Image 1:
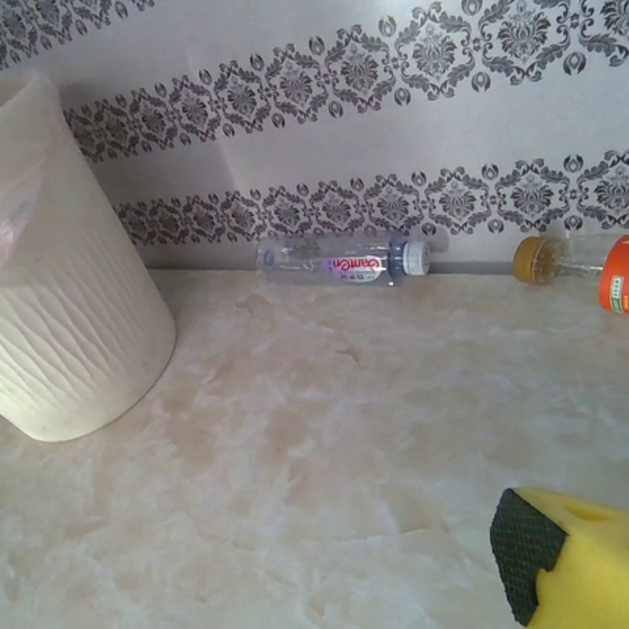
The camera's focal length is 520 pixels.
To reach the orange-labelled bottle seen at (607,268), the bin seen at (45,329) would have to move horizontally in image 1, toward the right.
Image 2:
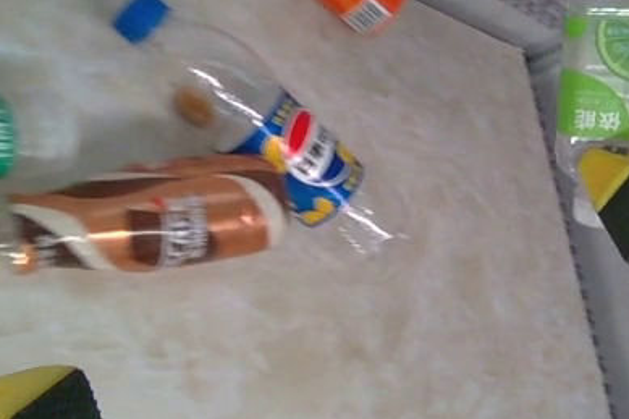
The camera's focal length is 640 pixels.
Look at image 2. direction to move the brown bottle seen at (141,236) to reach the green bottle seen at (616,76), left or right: right
